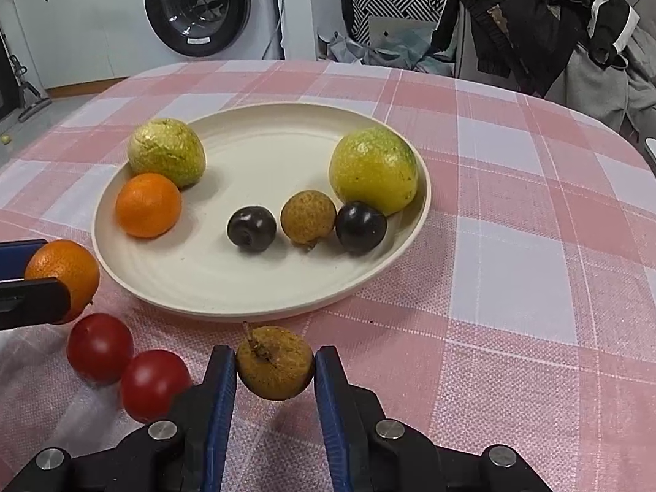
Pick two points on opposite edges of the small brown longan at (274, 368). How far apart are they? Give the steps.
True size ~ 2.4 cm
Edge pixels: (274, 326), (274, 400)
Size in pixels = 400 - 326 = 74 px
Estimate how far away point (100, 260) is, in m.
0.174
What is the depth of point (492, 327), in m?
0.154
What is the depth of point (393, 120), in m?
0.288
